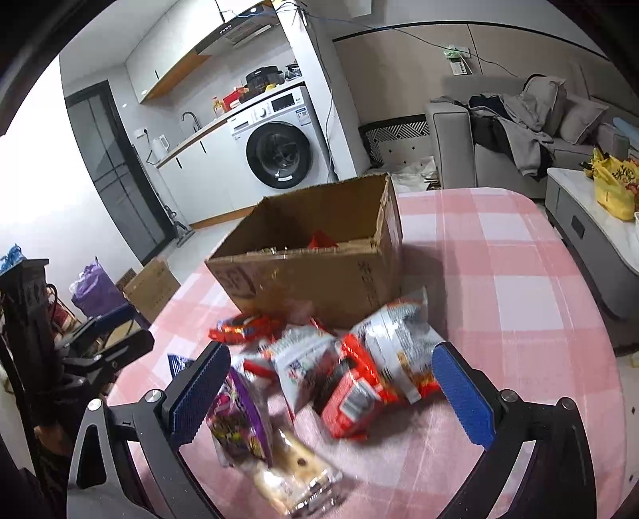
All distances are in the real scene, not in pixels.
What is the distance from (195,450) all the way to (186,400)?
9.88 inches

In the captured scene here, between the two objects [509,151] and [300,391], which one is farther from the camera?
[509,151]

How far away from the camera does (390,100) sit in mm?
1833

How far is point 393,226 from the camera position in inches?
11.25

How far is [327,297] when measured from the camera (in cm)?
26.1

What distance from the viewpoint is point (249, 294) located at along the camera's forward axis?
0.310 meters

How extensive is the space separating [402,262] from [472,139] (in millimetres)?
1207

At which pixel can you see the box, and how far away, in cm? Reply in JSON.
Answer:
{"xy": [319, 259], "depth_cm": 22.6}

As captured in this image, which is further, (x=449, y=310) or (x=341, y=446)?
(x=449, y=310)

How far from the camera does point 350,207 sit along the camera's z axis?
377mm

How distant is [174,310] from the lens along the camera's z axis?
0.464m

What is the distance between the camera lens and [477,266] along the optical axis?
1.006ft

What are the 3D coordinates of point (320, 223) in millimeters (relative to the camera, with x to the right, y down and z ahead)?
(-18, -90, 414)

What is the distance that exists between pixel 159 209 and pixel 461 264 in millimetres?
3246

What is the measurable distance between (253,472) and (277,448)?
4.0cm

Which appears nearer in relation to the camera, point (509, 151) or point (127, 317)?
point (127, 317)

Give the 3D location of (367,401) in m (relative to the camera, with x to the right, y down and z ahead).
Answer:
(0.028, 0.097, 0.172)

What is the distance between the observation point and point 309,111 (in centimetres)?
139.6
